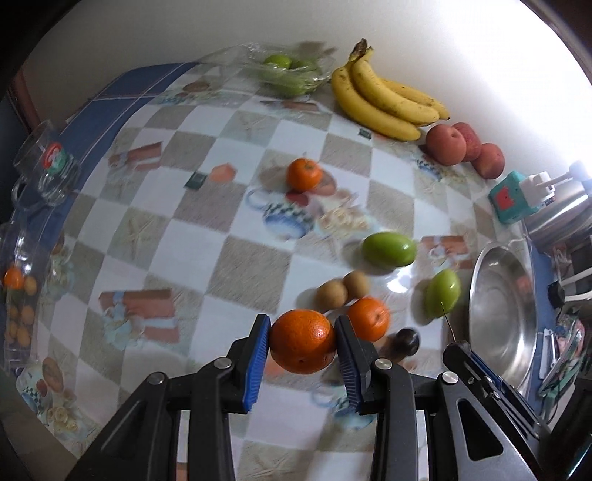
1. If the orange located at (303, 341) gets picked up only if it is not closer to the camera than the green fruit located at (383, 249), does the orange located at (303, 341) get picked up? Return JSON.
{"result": "no"}
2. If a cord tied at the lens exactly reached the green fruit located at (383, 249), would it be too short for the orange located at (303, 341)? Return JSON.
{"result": "no"}
